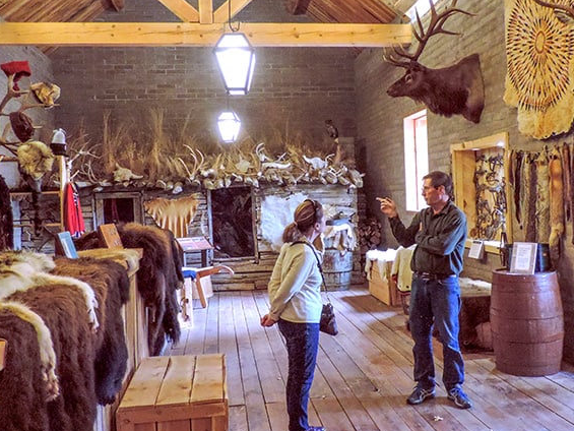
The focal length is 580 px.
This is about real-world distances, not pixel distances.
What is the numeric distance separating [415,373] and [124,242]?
2.26m

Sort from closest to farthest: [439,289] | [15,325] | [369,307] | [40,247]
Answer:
[15,325] → [439,289] → [369,307] → [40,247]

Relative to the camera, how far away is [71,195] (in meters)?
5.96

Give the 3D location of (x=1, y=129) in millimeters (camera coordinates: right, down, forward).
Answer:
(-3999, -1214, 8499)

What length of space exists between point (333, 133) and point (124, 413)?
8626 millimetres

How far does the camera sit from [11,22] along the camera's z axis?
7.51 meters

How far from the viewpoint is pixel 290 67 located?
1164cm

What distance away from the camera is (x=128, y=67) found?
11488 millimetres

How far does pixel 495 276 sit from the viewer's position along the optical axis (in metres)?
4.62

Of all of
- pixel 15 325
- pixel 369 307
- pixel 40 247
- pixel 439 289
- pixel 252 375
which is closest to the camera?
pixel 15 325

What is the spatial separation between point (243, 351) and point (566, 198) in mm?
3297

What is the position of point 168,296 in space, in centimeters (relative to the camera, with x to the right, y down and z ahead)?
(-87, 60, 442)

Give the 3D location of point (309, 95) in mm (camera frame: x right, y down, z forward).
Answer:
(457, -2424, 11670)

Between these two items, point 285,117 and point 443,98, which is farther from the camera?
point 285,117

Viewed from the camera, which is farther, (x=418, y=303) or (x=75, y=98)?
(x=75, y=98)

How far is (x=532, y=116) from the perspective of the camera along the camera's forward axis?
4.89 metres

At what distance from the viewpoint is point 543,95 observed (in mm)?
4737

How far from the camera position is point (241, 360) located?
5.47m

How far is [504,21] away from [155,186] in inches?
233

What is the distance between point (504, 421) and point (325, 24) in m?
5.40

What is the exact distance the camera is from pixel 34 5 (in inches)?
336

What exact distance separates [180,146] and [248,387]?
667cm

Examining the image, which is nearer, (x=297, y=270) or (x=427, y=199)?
(x=297, y=270)
